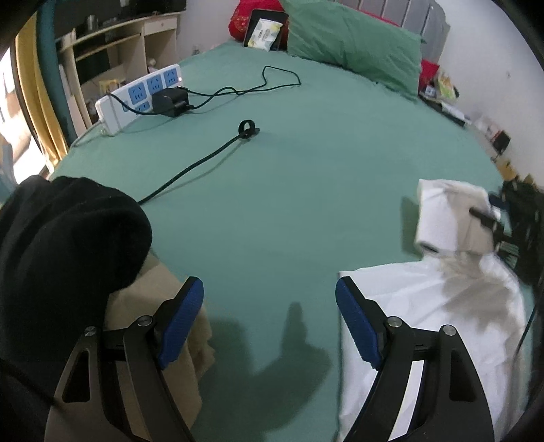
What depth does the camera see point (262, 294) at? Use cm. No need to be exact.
16 cm
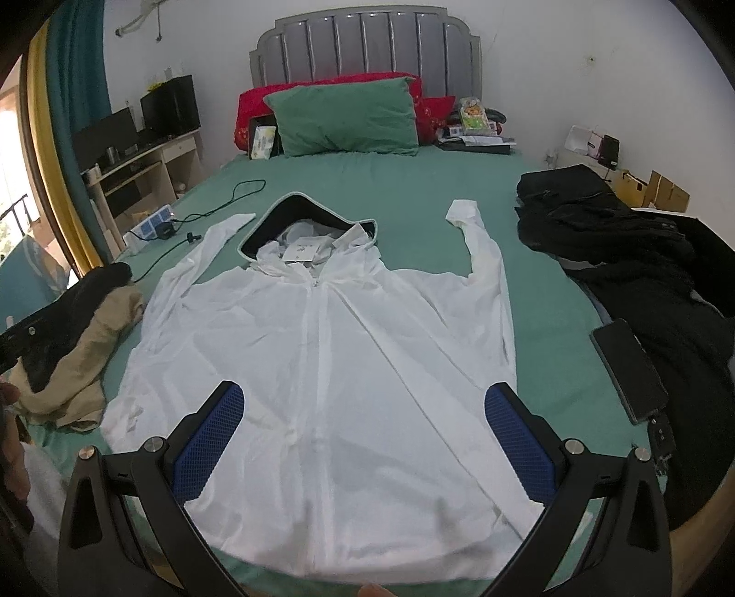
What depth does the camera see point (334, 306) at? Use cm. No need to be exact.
39 cm
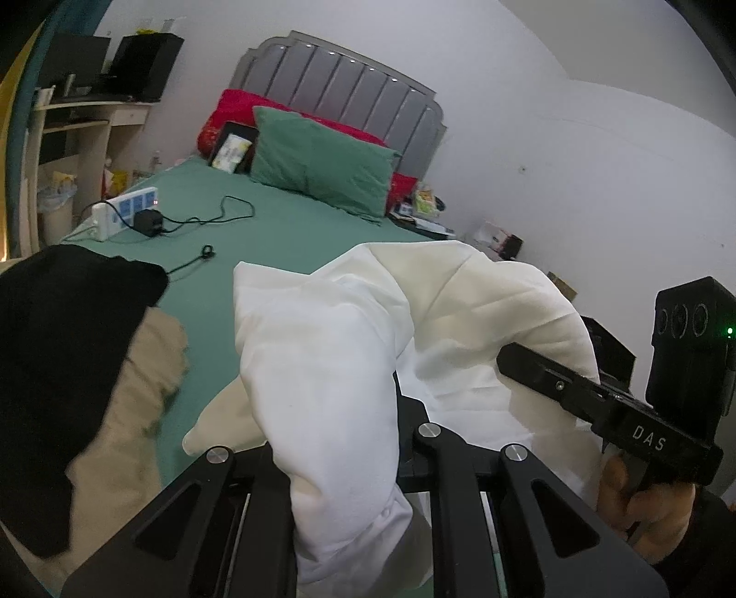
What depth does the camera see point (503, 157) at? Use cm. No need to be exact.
204 cm
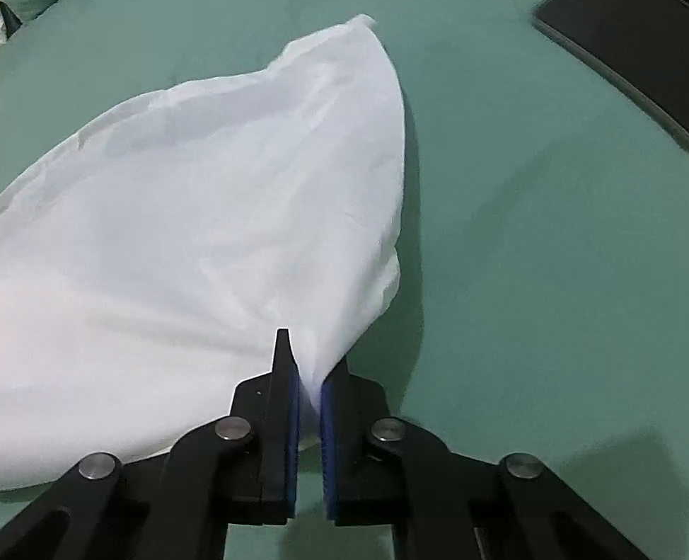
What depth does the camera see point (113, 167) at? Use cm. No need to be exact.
23 cm
